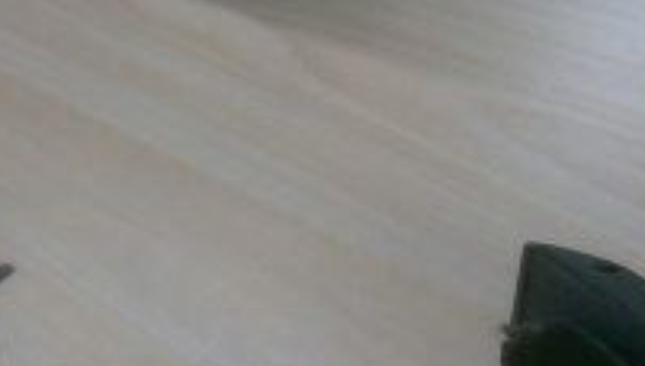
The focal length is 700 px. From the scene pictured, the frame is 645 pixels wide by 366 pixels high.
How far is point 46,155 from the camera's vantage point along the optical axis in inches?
8.45

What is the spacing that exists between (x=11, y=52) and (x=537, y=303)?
0.222 m

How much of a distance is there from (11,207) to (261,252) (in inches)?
3.15

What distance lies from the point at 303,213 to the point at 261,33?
8.4 centimetres

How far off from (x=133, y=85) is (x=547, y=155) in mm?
131

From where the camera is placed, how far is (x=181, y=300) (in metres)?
0.177

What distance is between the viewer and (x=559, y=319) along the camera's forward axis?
0.093m

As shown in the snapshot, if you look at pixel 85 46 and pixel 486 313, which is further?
pixel 85 46

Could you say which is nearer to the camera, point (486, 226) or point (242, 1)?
point (486, 226)

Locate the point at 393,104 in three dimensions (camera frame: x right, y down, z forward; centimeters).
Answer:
(2.0, -2.4, 22.4)

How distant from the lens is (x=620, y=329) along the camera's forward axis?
0.084m

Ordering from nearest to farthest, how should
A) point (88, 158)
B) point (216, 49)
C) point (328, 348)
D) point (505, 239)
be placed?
point (328, 348) → point (505, 239) → point (88, 158) → point (216, 49)

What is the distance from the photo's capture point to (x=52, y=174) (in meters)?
0.209

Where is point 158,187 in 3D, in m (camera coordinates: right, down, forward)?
(-0.049, 0.001, 0.204)

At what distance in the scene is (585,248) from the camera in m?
0.187

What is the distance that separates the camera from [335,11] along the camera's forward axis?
25.7 cm

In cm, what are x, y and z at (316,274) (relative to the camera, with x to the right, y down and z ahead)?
(-0.2, 2.4, 18.3)

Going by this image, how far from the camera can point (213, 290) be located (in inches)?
7.06

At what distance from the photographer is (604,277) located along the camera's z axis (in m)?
0.090

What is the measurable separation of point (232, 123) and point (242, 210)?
0.117 ft

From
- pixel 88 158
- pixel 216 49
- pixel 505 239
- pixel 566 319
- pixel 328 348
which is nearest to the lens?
pixel 566 319

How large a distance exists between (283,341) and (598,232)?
0.083 metres

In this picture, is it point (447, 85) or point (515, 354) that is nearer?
point (515, 354)
